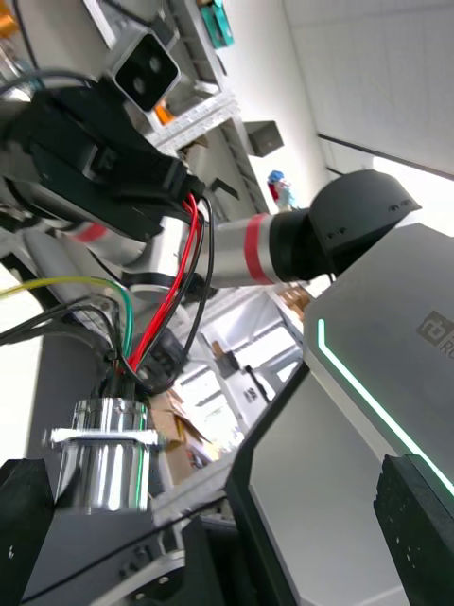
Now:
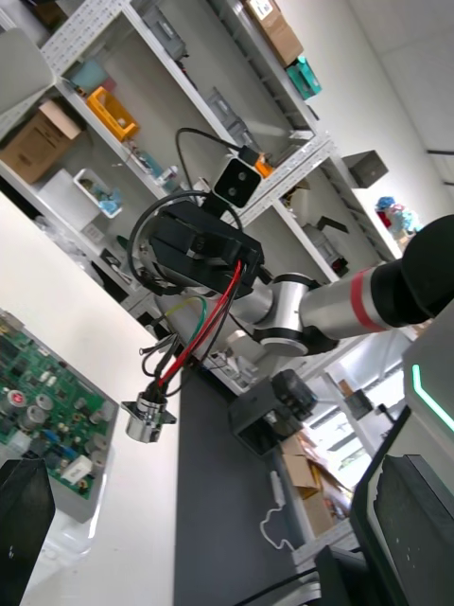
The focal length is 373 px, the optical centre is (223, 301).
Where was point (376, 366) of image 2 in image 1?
[247, 330]
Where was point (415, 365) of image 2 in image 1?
[321, 320]
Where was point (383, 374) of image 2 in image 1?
[252, 338]
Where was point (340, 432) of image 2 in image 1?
[208, 389]
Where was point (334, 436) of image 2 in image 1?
[201, 392]
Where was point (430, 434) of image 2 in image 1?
[329, 392]
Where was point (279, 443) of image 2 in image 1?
[148, 399]
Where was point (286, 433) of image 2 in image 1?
[156, 389]
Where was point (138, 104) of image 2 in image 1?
out of view
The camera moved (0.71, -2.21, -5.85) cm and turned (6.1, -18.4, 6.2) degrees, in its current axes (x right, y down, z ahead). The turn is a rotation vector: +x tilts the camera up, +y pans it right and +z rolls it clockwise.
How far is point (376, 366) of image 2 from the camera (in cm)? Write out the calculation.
In image 1: (247, 330)
Lens distortion: small
Without the rotation = (247, 330) rotated by (-6.1, 18.4, -6.2) degrees = (381, 365)
Parallax in x = 381 − 376 = 5 px, too small to triangulate
Depth ≈ 348.3 cm
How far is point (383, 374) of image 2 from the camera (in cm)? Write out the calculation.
In image 1: (252, 338)
Lens distortion: small
Without the rotation = (252, 338) rotated by (-6.1, 18.4, -6.2) degrees = (388, 373)
Parallax in x = 388 − 383 = 5 px, too small to triangulate
Depth ≈ 345.5 cm
